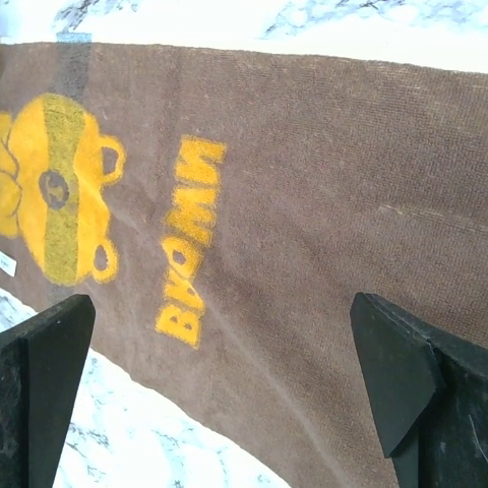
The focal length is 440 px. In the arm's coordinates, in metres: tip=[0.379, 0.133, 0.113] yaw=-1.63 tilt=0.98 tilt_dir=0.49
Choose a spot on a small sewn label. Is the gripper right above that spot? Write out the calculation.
Small sewn label: pixel (4, 261)
Where the gripper would land: (344, 267)
Gap right in the image ≈ -0.372 m
Gap up in the image ≈ -0.022 m
Image right, in the arm's axes = (cos(yaw), sin(yaw)) = (cos(-1.63), sin(-1.63)) = (-0.059, -0.998)
Image up, in the arm's axes = (-sin(yaw), cos(yaw)) = (0.998, -0.059)
Move = gap right × image right + gap up × image up = -0.372 × (-0.059, -0.998) + (-0.022) × (0.998, -0.059) = (0.000, 0.373) m
Target = tip + move = (0.379, 0.133) + (0.000, 0.373) = (0.379, 0.506) m
Length of the move = √(0.000² + 0.373²) = 0.373 m
Lined up (within 0.02 m)? 0.373 ≥ 0.02, so no
